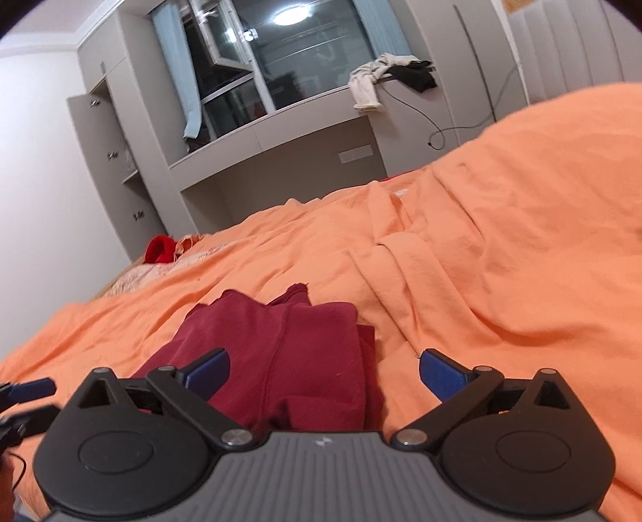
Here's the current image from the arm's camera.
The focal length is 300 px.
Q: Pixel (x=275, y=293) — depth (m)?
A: Roughly 0.409 metres.
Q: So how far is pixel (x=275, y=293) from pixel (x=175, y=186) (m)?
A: Roughly 1.835 metres.
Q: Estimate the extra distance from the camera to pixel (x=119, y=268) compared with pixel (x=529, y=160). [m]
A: Roughly 1.529 metres.
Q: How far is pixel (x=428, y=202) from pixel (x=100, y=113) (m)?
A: Roughly 2.621 metres.
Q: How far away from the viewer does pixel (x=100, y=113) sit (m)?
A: Roughly 1.599 metres.
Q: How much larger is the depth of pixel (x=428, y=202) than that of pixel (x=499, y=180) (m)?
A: Roughly 0.129 metres.
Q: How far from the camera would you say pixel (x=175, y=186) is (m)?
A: Roughly 1.810 metres.
